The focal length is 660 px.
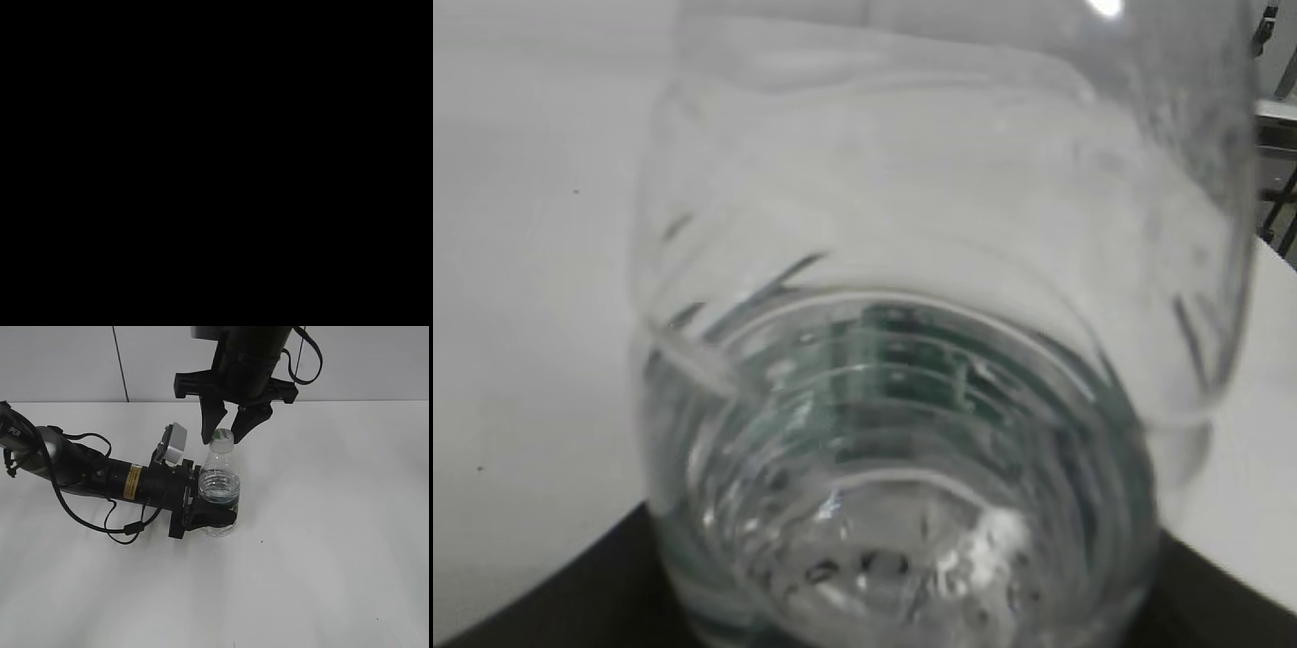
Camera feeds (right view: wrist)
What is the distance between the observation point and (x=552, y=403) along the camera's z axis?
16.8 cm

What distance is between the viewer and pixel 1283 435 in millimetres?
188

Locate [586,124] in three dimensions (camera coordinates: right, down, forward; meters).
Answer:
(-0.122, -0.077, 0.292)

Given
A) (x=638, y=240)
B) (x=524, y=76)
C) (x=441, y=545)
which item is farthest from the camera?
(x=524, y=76)

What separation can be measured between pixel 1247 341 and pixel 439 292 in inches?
9.90

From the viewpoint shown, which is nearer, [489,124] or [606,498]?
[606,498]

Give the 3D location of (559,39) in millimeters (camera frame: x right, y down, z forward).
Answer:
(-167, -144, 368)

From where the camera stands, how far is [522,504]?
145 millimetres

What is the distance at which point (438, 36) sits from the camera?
353mm

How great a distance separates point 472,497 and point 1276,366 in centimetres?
22.6

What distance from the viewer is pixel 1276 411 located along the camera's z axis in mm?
196

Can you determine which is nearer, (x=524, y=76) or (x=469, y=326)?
(x=469, y=326)

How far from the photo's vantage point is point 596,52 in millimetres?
360

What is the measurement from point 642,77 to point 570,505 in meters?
0.252

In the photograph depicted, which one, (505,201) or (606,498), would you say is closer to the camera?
(606,498)

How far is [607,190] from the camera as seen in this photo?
9.93 inches

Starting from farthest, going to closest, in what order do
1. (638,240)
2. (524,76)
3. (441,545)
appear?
(524,76), (638,240), (441,545)

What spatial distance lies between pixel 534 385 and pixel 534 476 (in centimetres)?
3.0

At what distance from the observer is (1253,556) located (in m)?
0.155

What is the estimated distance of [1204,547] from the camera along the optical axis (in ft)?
0.511

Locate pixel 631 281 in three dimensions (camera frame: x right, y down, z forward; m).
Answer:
(-0.074, -0.007, 0.211)

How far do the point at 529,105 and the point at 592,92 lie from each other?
0.101ft

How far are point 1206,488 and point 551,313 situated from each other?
0.185 meters
